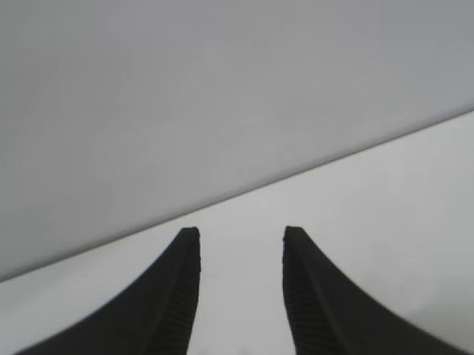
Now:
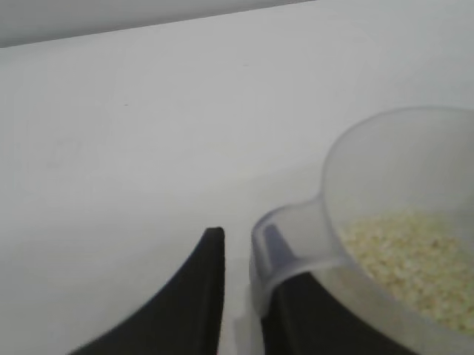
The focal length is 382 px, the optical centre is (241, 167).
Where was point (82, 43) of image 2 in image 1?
[89, 266]
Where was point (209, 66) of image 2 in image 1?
hidden
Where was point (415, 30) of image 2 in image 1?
[343, 227]
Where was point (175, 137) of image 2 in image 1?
out of view
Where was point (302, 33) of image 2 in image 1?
[259, 237]
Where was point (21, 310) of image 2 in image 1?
out of view
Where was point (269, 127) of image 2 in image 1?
out of view
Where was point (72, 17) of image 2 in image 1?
[76, 242]
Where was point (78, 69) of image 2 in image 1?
[93, 303]
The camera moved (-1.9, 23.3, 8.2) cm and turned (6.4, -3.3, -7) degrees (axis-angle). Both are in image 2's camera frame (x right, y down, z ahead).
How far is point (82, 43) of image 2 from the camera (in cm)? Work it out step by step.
Same point in image 1: (89, 266)
Lens distortion: small
Without the rotation = (89, 266) rotated by (-6.4, 3.3, 7) degrees = (96, 292)
Disparity in y = 292 - 43 = 249 px
Pixels from centre = 292 - 167 = 125 px
Depth = (focal length · move down - pixels from centre · move ahead) / disparity = (382 · 23.3 - 125 · 8.2) / 249 = (8900.6 - 1025) / 249 = 7875.6 / 249 = 31.6 cm
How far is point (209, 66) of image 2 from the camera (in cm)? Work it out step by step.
Same point in image 1: hidden, so can't triangulate
Estimated depth ≈ 28.5 cm
